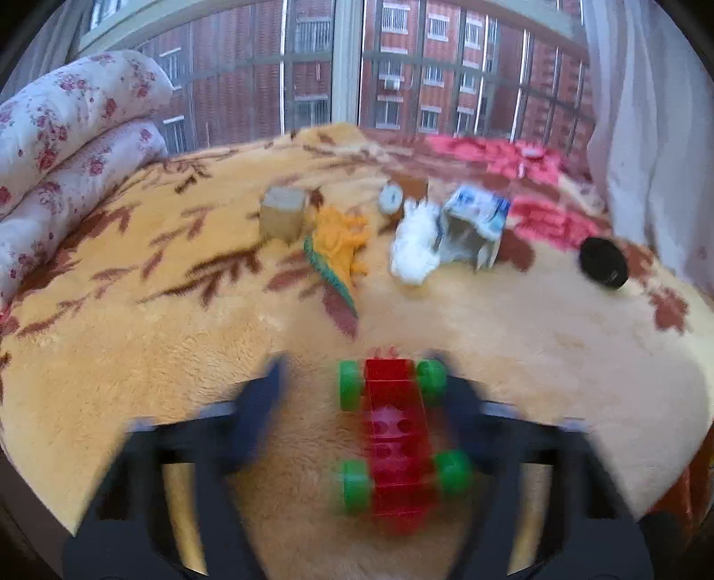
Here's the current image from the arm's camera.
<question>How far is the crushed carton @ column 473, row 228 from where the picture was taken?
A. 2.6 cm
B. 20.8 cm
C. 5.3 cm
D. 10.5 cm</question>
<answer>B</answer>
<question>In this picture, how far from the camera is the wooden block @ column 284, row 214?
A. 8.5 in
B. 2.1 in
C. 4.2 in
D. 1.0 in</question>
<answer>A</answer>
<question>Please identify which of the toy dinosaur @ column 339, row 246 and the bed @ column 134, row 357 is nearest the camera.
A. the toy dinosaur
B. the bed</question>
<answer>B</answer>
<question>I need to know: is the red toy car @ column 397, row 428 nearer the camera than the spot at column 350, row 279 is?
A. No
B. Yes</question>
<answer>B</answer>
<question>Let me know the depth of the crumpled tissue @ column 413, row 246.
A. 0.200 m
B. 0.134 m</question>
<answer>A</answer>
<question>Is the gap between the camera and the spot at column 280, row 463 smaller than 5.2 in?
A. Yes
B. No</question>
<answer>A</answer>
